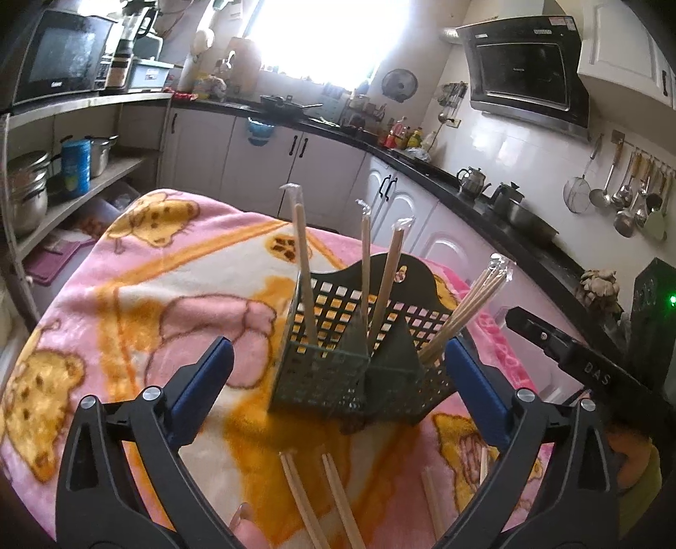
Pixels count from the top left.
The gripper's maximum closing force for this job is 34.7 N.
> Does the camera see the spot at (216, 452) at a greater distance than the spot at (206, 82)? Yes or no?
no
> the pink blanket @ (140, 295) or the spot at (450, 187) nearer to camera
the pink blanket @ (140, 295)
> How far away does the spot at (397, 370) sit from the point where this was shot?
193 mm
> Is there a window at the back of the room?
Yes, there is.
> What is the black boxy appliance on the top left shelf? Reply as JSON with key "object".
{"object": "microwave oven"}
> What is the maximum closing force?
34.7 N
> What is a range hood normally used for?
It draws away smoke, steam and cooking smells from above a stove.
